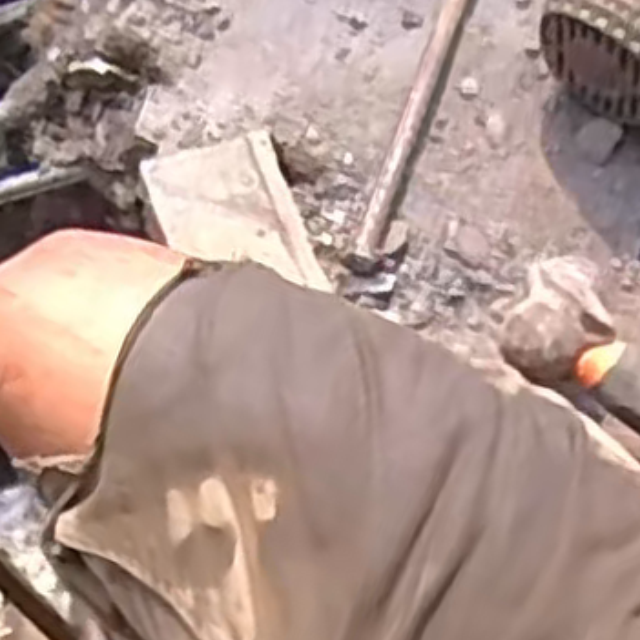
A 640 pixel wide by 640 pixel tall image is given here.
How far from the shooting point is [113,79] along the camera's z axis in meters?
0.65

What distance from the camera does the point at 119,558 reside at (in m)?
0.47

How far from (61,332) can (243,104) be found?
0.670 feet

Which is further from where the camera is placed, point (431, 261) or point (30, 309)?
point (431, 261)

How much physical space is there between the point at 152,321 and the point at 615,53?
25.7 centimetres

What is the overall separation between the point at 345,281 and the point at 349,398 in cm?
15.6

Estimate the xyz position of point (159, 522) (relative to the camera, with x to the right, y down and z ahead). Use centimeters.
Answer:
(-6.3, 8.0, 46.3)

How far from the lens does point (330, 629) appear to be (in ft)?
1.38

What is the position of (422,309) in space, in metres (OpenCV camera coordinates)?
(0.050, -0.005, 0.600)

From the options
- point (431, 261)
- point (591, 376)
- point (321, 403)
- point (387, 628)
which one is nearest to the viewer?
point (387, 628)

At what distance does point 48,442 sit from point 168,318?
0.07 metres

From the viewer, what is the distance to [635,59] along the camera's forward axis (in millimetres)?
573

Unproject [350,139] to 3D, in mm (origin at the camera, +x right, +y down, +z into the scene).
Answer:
(16, -94, 636)

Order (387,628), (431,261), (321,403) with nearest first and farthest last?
(387,628) → (321,403) → (431,261)

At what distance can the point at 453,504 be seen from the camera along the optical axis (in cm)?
42.6

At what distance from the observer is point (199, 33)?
654mm

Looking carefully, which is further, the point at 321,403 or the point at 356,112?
the point at 356,112

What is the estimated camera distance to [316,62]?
2.136ft

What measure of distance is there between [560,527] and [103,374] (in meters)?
0.18

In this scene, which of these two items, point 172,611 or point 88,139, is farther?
point 88,139

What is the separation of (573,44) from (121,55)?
23.6 centimetres

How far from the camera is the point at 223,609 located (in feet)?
1.45

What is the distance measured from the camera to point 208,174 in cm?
60.6
